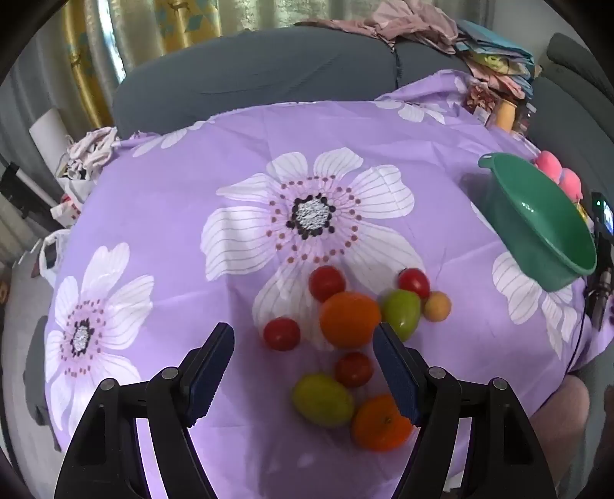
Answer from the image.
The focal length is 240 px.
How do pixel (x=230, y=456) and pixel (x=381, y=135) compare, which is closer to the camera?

pixel (x=230, y=456)

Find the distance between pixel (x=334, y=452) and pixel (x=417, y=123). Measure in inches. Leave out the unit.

20.9

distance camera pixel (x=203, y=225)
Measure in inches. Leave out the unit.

8.8

